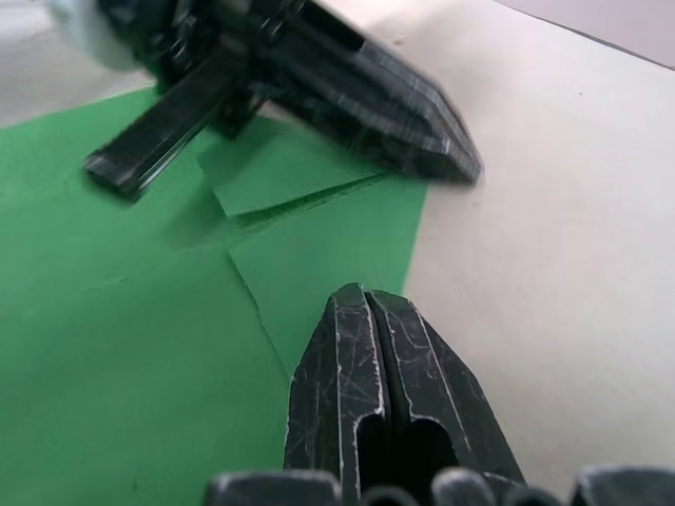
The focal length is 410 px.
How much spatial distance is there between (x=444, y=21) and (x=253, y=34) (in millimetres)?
121

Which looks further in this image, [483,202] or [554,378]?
[483,202]

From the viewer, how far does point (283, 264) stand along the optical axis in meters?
0.112

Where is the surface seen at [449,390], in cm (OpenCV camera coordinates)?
(1.7, 2.1, 6.2)

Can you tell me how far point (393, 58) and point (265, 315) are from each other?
8.2 cm

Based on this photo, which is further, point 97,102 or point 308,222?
point 97,102

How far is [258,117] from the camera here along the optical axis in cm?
14.5

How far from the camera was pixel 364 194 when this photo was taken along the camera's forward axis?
0.421ft

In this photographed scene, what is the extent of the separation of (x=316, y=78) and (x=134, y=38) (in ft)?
0.174

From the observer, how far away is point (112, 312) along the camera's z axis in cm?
10.8

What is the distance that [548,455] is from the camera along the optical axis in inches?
3.49

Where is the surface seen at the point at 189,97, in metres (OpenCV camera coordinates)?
(-0.040, -0.041, 0.111)

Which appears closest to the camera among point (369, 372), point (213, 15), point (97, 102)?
point (369, 372)

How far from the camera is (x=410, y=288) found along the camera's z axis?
0.364 ft

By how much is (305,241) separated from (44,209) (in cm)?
8.4

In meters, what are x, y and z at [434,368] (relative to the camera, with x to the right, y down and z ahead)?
(0.015, 0.019, 0.065)

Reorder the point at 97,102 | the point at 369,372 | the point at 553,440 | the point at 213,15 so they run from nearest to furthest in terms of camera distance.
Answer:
the point at 369,372 < the point at 553,440 < the point at 213,15 < the point at 97,102

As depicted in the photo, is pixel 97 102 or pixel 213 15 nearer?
pixel 213 15

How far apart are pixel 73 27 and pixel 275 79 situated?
0.201 feet

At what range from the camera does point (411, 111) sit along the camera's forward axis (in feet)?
0.379

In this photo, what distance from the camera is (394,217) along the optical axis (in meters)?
0.123

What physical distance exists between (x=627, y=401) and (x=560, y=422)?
17mm

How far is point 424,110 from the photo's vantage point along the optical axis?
11.6 centimetres
